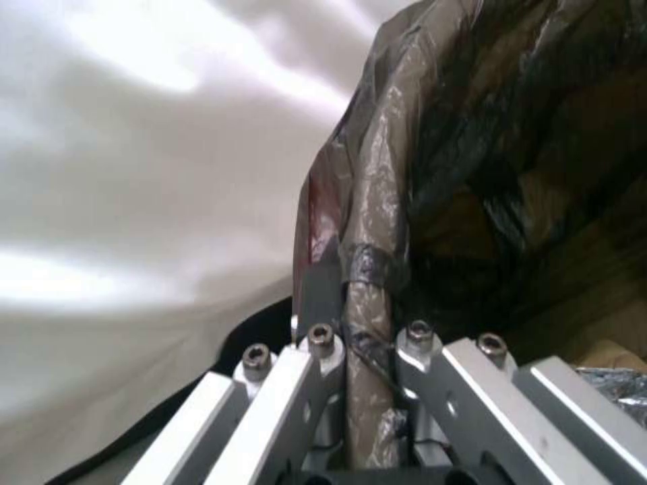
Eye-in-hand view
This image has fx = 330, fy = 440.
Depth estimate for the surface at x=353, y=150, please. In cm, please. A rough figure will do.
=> 14 cm
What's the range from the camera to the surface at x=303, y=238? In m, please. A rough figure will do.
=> 0.15 m
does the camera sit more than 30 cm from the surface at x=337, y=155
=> no
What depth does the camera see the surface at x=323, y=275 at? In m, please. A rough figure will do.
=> 0.12 m
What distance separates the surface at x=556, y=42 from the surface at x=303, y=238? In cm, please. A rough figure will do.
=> 13 cm
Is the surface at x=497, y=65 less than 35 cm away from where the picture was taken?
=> yes
